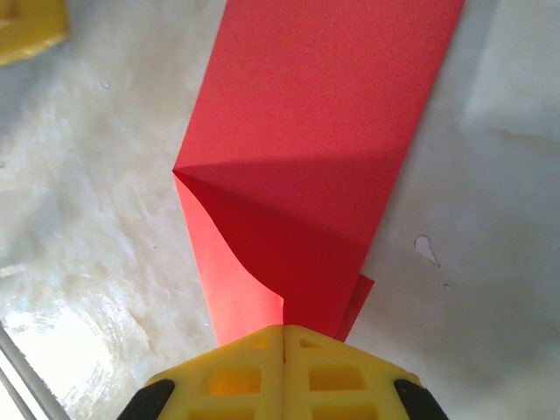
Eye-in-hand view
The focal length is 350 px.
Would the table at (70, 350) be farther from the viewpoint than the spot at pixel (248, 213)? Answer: yes
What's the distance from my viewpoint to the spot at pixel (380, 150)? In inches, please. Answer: 4.9 in
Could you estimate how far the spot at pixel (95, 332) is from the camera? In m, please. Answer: 0.190 m
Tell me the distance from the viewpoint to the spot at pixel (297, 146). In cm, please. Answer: 13.8 cm
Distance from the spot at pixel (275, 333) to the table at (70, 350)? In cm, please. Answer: 17.4 cm
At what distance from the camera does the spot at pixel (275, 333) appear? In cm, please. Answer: 8.4 cm
